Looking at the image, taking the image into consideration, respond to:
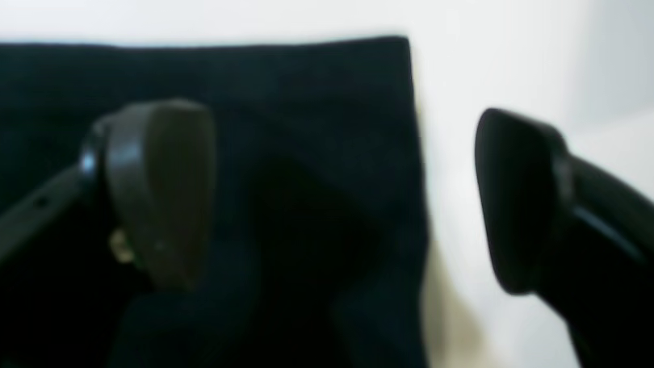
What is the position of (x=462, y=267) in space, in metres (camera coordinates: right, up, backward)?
(0.045, -0.028, -0.147)

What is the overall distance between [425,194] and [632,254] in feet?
0.283

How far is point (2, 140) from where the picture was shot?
0.516ft

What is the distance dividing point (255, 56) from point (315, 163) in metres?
0.040

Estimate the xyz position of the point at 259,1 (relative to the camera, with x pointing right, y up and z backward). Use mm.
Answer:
(-22, 60, -144)

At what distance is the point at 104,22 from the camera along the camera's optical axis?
5.88 inches

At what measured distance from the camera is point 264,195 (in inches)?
5.88

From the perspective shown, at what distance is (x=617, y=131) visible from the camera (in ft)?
0.454

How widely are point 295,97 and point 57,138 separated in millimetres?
85

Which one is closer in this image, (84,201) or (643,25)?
(84,201)

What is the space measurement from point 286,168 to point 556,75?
9.2cm

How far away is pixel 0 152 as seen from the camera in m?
0.158

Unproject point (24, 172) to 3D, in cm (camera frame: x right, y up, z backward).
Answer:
(-10.6, 0.4, -15.9)

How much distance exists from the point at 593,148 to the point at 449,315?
2.83 inches

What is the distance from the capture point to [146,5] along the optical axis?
147mm

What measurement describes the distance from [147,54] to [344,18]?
0.221ft

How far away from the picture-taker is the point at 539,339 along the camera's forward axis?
0.149m

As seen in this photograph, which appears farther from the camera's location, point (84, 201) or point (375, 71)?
point (375, 71)

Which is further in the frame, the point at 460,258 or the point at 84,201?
the point at 460,258

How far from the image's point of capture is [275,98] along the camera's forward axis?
0.480ft

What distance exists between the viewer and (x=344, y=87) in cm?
14.4
